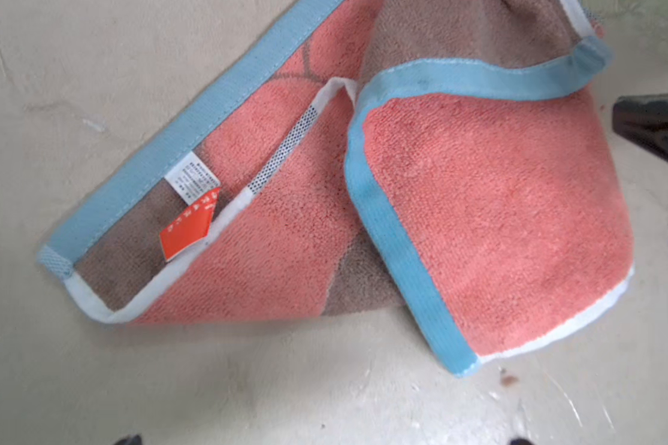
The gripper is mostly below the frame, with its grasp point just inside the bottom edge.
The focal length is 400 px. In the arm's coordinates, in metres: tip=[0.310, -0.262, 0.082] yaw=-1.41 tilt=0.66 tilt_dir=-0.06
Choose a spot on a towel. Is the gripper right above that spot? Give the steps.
Towel: pixel (390, 162)
Spot straight below the gripper: (291, 358)
Error right in the image ≈ 0.037 m
Error up in the image ≈ 0.074 m
Image right, in the arm's axes = (cos(yaw), sin(yaw)) = (cos(-1.41), sin(-1.41)) = (0.160, -0.987)
Image up, in the arm's axes = (-sin(yaw), cos(yaw)) = (0.987, 0.160)
Move = error right · image right + error up · image up = 0.037 · (0.160, -0.987) + 0.074 · (0.987, 0.160) = (0.079, -0.025) m
Goal = tip + move = (0.310, -0.262) + (0.079, -0.025) = (0.389, -0.287) m
Distance to move = √(0.079² + (-0.025)²) = 0.083 m
Lined up (within 0.02 m)? 0.083 ≥ 0.02, so no
